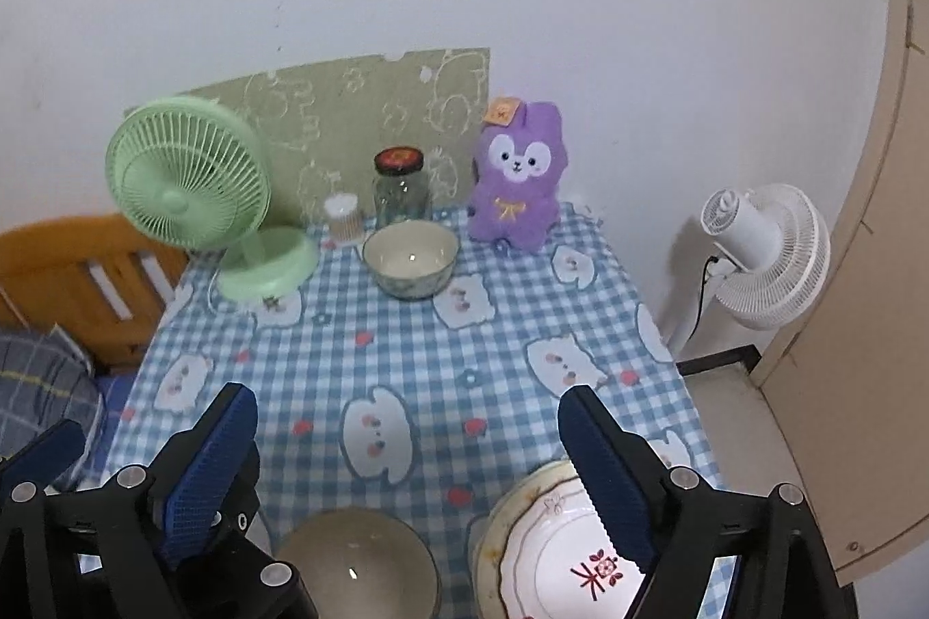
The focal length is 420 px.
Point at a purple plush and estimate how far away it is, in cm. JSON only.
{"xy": [521, 159], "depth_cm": 56.4}
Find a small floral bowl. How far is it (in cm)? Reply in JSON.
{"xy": [408, 258], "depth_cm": 58.3}
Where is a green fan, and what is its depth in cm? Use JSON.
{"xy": [187, 171], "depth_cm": 39.8}
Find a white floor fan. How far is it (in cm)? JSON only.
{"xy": [753, 273], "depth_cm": 58.3}
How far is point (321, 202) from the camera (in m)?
0.70
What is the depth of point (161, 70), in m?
0.52
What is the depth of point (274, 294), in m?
0.59
